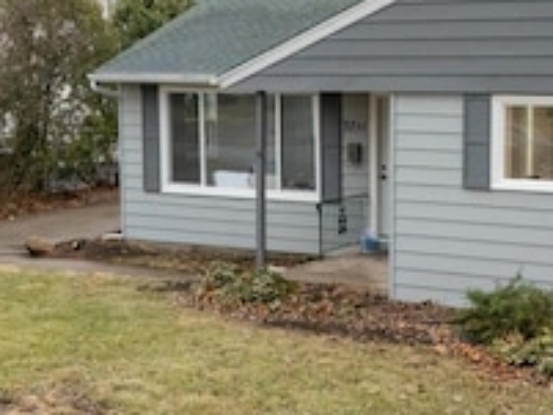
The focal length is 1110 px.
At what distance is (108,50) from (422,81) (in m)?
10.6

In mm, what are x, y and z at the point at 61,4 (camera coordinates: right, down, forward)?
(-3639, -3490, 19425)

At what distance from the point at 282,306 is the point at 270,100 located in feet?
12.4

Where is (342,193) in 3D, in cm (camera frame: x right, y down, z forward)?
(83, -17, 1376)

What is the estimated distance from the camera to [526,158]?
10.3 m

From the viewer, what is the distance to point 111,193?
21.1 m

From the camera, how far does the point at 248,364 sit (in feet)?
29.3

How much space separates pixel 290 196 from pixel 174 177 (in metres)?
1.75

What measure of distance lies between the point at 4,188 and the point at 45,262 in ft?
17.7

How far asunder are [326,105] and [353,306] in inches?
133

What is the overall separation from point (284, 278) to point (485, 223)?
2.26m

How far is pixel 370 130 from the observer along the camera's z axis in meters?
13.6

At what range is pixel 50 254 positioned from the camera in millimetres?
14831

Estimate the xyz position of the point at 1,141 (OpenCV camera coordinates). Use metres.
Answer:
(-4.62, -1.12, 19.32)

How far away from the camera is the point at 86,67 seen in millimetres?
19792

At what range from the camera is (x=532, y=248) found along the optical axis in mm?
10258

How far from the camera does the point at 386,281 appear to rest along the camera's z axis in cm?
1205

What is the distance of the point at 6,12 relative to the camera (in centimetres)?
1889
